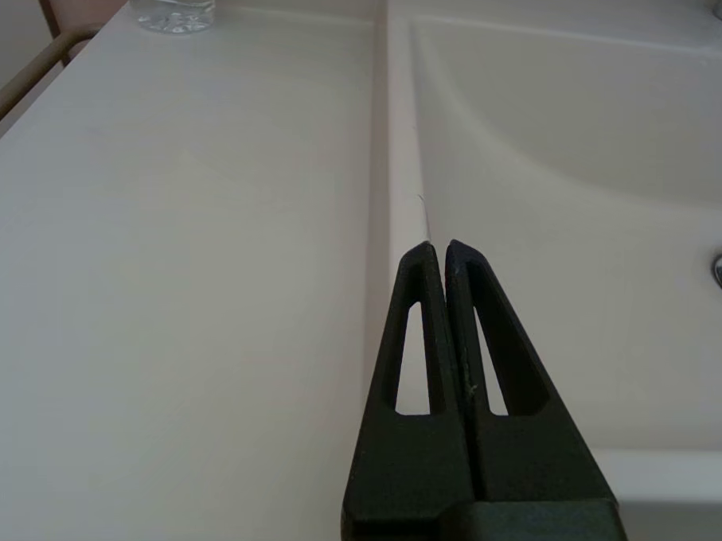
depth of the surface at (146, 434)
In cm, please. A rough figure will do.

about 20 centimetres

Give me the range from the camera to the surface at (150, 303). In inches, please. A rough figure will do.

about 10 inches

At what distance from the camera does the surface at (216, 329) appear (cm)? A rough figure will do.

about 24 centimetres

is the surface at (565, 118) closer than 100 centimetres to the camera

yes

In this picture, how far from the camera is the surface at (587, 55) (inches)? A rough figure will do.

about 15 inches

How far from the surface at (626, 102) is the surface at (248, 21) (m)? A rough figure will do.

about 0.33 metres

